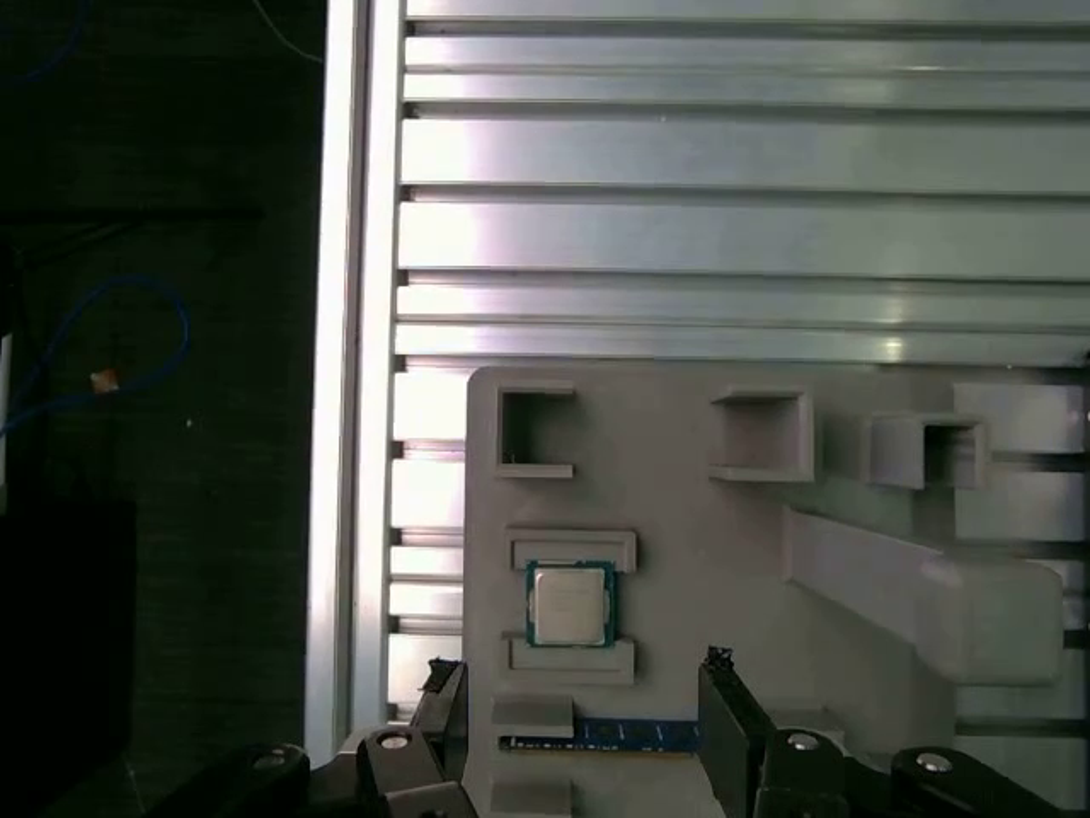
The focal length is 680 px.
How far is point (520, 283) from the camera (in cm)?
31.5
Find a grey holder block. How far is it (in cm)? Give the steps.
Position in the image: (528, 544)
Endpoints: (507, 547), (635, 551)
Size in the image = √((635 - 507)² + (551 - 547)²) = 128 px
Physical size ≈ 5.5 cm
Distance from the camera = focal length × physical size / size in the image = 680 × 5.5 / 128 = 29.2 cm
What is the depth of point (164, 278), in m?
1.201
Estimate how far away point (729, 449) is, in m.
0.301
